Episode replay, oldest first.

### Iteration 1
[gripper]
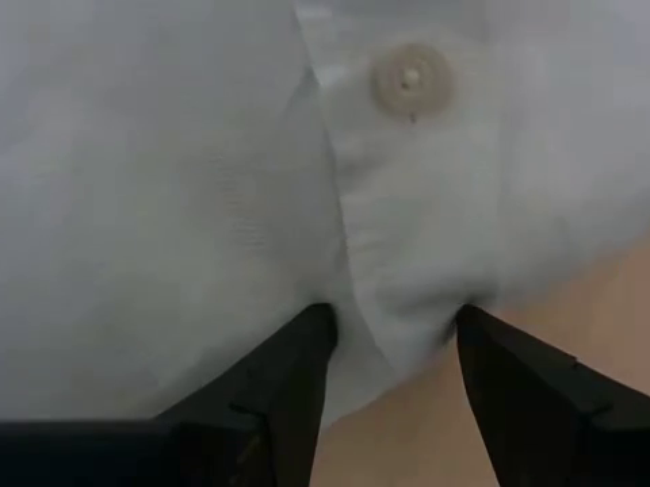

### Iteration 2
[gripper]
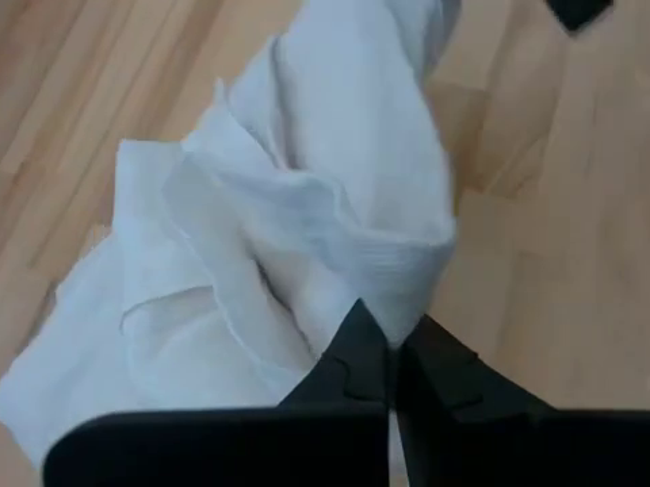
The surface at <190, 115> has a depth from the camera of 37 centimetres.
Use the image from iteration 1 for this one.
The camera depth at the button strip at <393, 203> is 11 centimetres.
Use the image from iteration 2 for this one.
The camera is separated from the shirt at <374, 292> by 9 centimetres.
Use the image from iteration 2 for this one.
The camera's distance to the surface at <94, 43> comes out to 42 centimetres.
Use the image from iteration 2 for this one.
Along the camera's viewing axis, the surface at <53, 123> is 40 centimetres out.
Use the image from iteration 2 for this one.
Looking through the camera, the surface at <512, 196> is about 29 centimetres away.
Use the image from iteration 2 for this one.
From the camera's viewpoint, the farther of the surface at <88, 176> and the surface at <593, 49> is the surface at <88, 176>.
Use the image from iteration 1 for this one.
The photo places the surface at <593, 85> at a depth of 11 centimetres.
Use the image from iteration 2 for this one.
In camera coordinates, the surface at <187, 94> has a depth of 38 centimetres.
